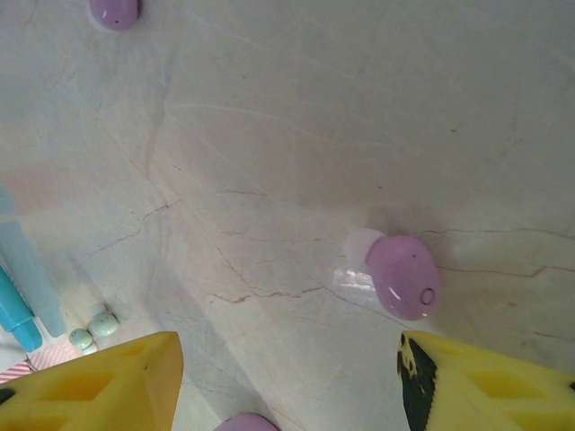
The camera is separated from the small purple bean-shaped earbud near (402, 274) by 8.4 cm.
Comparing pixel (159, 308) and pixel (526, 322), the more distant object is pixel (159, 308).
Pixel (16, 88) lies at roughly 22.0 cm from the camera.
